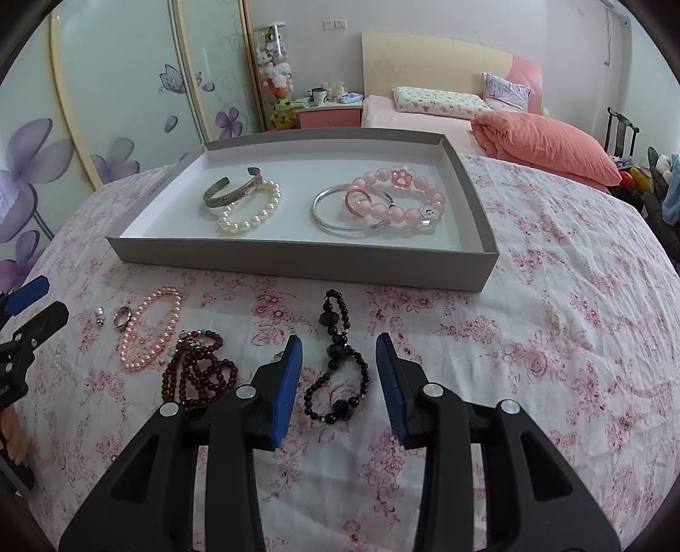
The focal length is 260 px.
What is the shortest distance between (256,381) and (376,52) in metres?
2.136

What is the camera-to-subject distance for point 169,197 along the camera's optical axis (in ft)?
0.863

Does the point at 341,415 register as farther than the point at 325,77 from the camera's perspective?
No

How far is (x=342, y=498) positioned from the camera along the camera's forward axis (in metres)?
0.086

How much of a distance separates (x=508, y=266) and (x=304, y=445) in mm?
177

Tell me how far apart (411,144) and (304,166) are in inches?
5.03

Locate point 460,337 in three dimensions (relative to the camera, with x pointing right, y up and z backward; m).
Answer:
(0.069, -0.035, -0.136)

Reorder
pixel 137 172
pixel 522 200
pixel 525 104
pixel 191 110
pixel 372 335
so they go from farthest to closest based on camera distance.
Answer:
pixel 525 104 → pixel 191 110 → pixel 137 172 → pixel 522 200 → pixel 372 335

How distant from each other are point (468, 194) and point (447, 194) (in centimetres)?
4.5

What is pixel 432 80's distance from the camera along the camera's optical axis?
1469 mm

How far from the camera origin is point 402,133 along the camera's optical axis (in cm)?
26.9

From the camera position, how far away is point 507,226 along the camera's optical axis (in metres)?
0.196

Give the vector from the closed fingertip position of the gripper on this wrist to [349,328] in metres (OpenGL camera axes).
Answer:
(0.005, 0.007, -0.016)

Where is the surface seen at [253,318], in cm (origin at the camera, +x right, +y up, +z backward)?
(-5.3, -2.6, -15.4)

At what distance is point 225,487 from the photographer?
0.133 ft

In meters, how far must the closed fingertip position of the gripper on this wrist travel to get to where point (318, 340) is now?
0.018

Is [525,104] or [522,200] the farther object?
[525,104]

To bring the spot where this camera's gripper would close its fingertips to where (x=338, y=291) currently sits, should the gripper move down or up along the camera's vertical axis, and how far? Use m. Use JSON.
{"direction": "up", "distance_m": 0.027}

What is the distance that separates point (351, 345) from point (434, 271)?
63mm

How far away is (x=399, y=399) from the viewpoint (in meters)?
0.076

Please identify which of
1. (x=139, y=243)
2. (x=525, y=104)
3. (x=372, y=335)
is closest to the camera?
(x=372, y=335)

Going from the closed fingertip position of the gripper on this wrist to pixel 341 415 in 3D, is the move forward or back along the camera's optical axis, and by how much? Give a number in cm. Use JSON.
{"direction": "back", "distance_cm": 1.8}

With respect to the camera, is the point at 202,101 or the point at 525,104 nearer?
the point at 202,101

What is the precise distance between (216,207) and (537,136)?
44.53 inches

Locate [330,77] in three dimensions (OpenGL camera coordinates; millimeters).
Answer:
(-77, 1562, -1627)

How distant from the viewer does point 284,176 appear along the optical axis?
10.54 inches

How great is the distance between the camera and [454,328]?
0.140 meters
